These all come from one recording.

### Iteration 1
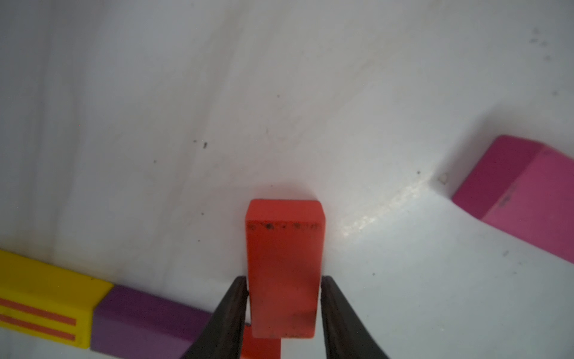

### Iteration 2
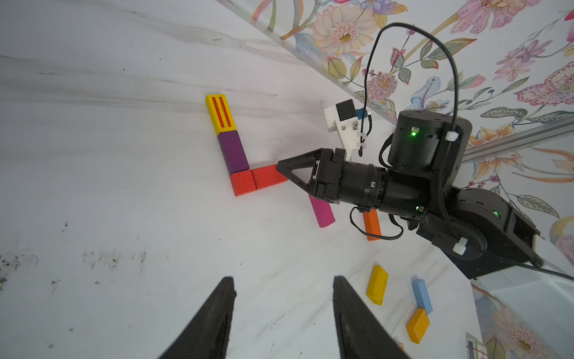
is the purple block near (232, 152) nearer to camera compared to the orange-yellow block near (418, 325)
Yes.
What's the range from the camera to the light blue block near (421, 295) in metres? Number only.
0.436
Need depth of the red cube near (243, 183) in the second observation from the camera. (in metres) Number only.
0.289
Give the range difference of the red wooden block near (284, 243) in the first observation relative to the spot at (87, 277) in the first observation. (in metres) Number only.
-0.023
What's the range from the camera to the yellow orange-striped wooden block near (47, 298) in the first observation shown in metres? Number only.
0.090
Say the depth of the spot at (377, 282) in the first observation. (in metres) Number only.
0.099
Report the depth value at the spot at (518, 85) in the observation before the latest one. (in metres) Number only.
0.069
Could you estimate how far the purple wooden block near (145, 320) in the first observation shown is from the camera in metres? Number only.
0.095
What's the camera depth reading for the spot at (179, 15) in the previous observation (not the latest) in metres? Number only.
0.063
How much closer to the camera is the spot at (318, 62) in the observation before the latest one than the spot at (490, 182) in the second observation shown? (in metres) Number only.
0.614
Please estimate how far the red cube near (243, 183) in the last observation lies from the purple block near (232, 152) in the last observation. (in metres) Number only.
0.046
